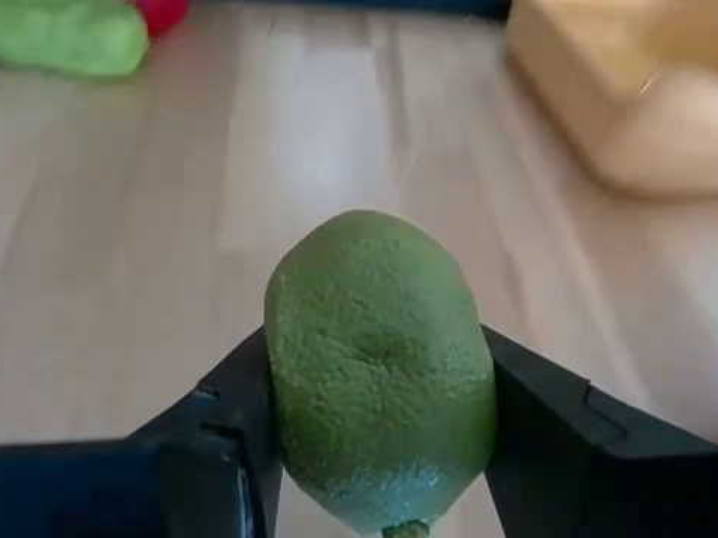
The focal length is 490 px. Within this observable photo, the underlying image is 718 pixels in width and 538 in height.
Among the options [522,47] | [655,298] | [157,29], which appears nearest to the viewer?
[655,298]

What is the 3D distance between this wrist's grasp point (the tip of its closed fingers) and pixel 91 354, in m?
0.133

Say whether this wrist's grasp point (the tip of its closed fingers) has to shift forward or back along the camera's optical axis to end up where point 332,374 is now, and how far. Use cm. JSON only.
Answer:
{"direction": "back", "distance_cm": 3.0}

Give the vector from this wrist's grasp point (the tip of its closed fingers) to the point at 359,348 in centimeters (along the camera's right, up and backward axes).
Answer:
(-0.4, 0.6, 2.8)

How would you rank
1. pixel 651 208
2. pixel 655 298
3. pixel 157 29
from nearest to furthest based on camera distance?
pixel 655 298 < pixel 651 208 < pixel 157 29

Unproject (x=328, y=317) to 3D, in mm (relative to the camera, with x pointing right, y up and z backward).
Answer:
(-5, -8, -83)

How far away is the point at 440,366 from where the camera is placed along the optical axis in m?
0.081

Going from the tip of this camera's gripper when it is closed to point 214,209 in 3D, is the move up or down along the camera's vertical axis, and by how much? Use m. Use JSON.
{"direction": "up", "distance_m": 0.048}

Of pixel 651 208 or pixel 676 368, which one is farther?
pixel 651 208

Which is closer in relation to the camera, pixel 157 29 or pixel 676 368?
pixel 676 368

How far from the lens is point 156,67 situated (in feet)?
0.997

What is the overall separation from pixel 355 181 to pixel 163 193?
0.101 metres

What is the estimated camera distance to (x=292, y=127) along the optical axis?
28.7cm

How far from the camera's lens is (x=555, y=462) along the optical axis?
0.226ft

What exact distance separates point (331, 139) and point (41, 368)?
0.620 ft

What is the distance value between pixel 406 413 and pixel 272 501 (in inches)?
1.16

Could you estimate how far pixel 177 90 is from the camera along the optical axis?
0.293 meters

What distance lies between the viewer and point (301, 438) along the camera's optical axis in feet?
0.260

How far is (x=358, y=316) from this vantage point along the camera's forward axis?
0.083m

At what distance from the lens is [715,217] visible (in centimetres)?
29.5

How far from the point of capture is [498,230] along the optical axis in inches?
10.27

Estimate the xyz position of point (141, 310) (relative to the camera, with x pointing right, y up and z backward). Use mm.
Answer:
(-92, -17, -200)

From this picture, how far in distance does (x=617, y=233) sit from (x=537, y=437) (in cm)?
23.5

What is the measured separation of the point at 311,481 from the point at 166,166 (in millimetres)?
215

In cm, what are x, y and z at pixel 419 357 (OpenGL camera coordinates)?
(1.0, -1.5, -8.1)

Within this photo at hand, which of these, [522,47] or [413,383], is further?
[522,47]

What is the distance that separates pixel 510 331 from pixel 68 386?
0.185m
